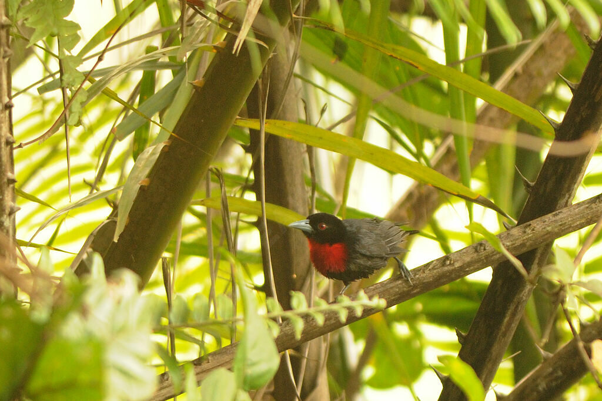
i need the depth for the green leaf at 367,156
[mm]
704
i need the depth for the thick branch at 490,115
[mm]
993
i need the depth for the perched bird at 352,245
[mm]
970
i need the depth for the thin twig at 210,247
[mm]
716
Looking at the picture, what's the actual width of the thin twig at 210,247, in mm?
4
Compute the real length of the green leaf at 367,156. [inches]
9.1
